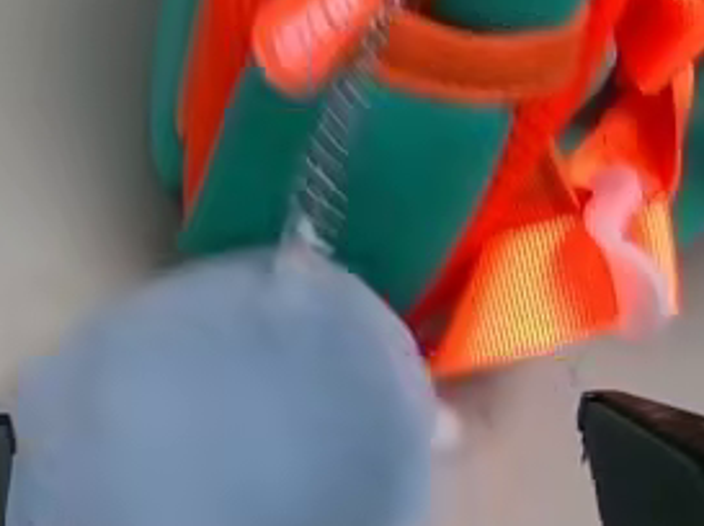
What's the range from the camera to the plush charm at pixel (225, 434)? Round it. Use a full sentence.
The camera depth at the plush charm at pixel (225, 434) is 0.22 m.
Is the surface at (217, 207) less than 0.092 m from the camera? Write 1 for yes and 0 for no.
0
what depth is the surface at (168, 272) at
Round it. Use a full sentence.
The image puts the surface at (168, 272) at a depth of 0.26 m.
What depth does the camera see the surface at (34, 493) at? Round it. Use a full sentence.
The image puts the surface at (34, 493) at a depth of 0.21 m.
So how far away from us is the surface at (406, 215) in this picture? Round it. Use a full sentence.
In this image, the depth of the surface at (406, 215) is roughly 0.21 m.
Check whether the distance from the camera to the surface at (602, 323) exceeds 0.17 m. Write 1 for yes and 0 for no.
1
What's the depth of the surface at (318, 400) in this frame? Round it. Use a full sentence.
The camera depth at the surface at (318, 400) is 0.22 m.
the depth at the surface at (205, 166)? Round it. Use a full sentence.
In camera coordinates, the surface at (205, 166) has a depth of 0.23 m.
